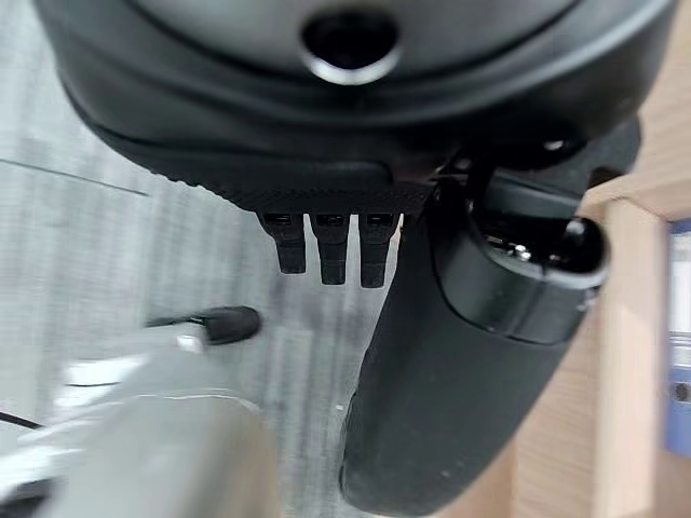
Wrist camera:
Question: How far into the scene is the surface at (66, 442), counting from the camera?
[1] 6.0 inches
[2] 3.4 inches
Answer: 1

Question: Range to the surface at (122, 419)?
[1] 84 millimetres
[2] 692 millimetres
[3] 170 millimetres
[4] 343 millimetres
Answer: 3

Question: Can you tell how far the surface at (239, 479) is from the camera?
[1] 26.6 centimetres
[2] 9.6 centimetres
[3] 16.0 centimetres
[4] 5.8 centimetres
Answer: 3

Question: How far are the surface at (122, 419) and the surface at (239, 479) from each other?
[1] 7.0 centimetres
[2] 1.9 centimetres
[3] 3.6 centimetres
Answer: 1

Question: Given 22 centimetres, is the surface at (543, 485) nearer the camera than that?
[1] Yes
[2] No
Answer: 2

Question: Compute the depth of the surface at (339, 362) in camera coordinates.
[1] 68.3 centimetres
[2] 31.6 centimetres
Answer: 1

